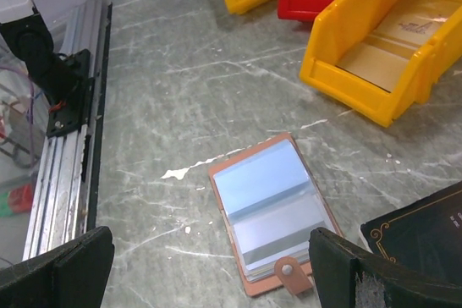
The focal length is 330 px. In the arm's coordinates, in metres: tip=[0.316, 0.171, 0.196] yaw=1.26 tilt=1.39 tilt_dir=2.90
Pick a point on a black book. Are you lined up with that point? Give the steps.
Black book: at (435, 236)
Spot straight below the gripper: (295, 302)
Error right in the image ≈ 0.121 m
Error up in the image ≈ 0.041 m
Image right, in the arm's axes = (cos(yaw), sin(yaw)) = (cos(1.26), sin(1.26)) = (0.306, 0.952)
Image up, in the arm's axes = (-sin(yaw), cos(yaw)) = (-0.952, 0.306)
Move = error right × image right + error up × image up = 0.121 × (0.306, 0.952) + 0.041 × (-0.952, 0.306) = (-0.002, 0.128) m
Target = tip + move = (0.316, 0.171) + (-0.002, 0.128) = (0.314, 0.299) m
Distance to move = √((-0.002)² + 0.128²) = 0.128 m
Lined up (within 0.02 m)? 0.128 ≥ 0.02, so no
